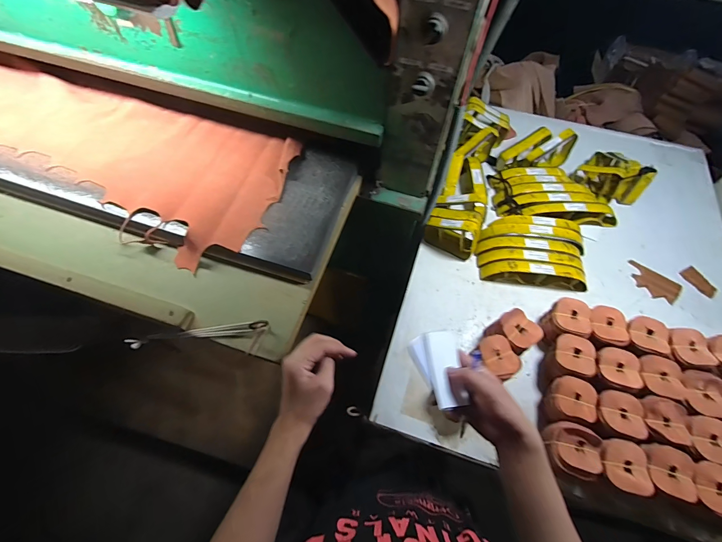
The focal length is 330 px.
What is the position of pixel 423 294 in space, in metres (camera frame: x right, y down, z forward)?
(0.140, 0.052, 0.732)

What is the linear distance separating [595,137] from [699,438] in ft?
2.789

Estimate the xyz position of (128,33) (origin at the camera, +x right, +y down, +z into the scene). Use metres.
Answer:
(-0.423, -0.433, 0.598)

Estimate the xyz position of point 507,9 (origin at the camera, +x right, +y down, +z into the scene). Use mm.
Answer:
(323, -574, 720)

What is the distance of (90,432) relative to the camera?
1.173 metres

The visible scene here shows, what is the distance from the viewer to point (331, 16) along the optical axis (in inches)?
18.74

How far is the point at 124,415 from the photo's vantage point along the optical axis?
1.229 metres

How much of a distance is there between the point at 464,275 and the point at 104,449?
1392 millimetres

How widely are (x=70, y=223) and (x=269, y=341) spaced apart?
18.35 inches

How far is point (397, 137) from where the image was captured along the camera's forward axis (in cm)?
59.0

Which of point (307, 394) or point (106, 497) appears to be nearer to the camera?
point (307, 394)

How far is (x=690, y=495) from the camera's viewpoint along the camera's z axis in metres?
0.491

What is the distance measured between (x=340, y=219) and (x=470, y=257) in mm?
340

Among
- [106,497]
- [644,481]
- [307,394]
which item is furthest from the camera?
[106,497]

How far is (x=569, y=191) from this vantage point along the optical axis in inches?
32.20

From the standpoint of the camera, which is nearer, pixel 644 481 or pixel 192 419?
pixel 644 481

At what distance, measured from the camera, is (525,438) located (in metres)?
0.416

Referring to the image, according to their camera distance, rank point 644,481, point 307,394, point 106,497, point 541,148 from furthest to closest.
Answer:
1. point 106,497
2. point 541,148
3. point 644,481
4. point 307,394

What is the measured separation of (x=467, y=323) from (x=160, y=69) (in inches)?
31.73

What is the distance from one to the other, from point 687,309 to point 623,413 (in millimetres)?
364

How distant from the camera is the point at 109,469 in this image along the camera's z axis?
1.171 meters

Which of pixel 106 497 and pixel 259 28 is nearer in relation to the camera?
pixel 259 28

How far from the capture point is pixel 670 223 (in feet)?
2.721
